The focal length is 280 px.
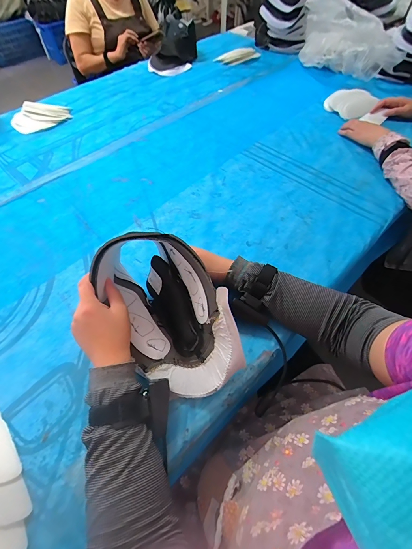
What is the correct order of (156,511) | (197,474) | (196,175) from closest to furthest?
(156,511) < (197,474) < (196,175)

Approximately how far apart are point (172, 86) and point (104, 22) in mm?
734

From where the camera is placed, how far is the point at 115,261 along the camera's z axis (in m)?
0.473

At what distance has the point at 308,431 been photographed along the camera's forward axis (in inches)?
13.18

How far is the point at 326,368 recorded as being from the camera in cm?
65.3

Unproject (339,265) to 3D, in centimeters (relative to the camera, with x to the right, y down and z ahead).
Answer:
(27.5, -1.9, 57.8)

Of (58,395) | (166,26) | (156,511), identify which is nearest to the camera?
(156,511)

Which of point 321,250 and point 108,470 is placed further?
point 321,250

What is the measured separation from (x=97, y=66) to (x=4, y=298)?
1440mm

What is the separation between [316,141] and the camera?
844 mm

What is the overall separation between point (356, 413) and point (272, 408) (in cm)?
31.2

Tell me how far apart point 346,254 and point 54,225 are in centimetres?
66.1

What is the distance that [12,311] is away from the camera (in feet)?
1.696

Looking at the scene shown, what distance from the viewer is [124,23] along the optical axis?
4.478 feet

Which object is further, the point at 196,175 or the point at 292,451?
the point at 196,175

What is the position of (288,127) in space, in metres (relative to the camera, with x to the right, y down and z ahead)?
(0.265, -0.474, 0.888)

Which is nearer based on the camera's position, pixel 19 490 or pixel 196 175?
pixel 19 490

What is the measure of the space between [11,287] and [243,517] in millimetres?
549

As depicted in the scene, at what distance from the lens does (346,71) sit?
1.120 metres

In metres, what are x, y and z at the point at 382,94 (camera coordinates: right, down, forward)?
(0.689, -0.704, 1.089)

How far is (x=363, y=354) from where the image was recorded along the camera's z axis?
0.398 meters

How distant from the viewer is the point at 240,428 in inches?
22.79

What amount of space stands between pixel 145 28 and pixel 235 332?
5.767ft
